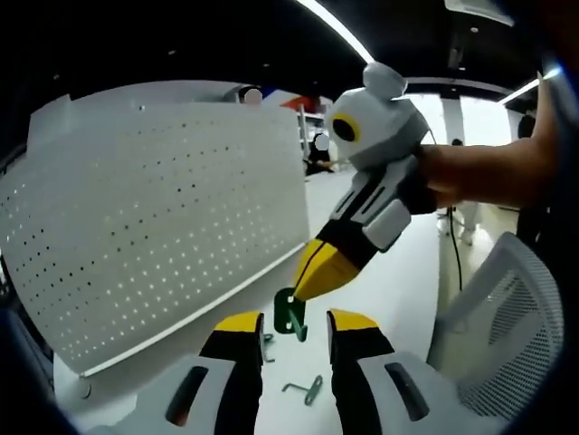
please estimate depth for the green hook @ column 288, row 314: The distance between the camera and the green hook @ column 288, row 314 comes out to 13.2cm.
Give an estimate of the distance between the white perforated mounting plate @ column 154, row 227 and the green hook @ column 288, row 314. Going straight from the white perforated mounting plate @ column 154, row 227 to the green hook @ column 288, row 314 covers 24.1cm.
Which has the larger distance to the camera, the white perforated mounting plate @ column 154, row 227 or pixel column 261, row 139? Checking the white perforated mounting plate @ column 154, row 227 against pixel column 261, row 139, the farther from the camera turns out to be pixel column 261, row 139.
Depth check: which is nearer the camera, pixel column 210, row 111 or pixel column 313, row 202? Of pixel column 313, row 202 and pixel column 210, row 111, the one nearer the lens is pixel column 210, row 111.
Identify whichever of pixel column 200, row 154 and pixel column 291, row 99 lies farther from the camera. Checking pixel column 200, row 154 against pixel column 291, row 99, the farther from the camera turns out to be pixel column 291, row 99.
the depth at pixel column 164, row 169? From the lens, pixel column 164, row 169 is about 23.8cm away.
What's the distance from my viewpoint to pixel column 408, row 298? In this image, the depth of pixel column 408, row 298 is roughly 28.2cm.
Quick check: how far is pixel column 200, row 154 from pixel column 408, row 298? The real-world distance between pixel column 200, row 154 and pixel column 408, row 298 is approximately 44.2cm.
